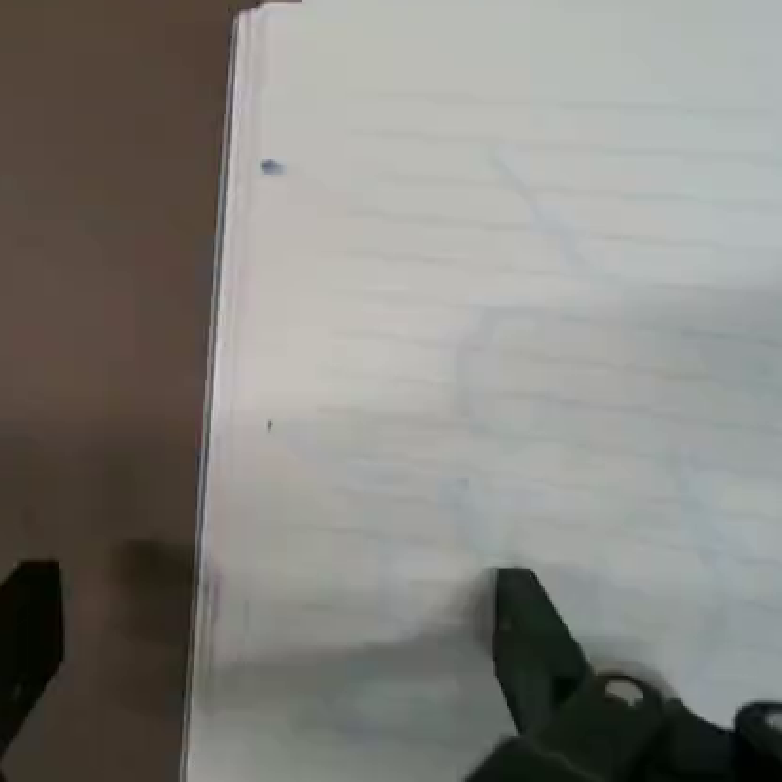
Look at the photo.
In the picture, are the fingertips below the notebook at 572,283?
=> yes
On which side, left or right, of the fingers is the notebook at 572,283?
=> right
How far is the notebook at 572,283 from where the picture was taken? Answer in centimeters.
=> 14.2 cm
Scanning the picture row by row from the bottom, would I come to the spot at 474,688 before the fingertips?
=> yes
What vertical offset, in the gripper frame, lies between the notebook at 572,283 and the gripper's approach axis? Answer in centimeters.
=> 6.2 cm up
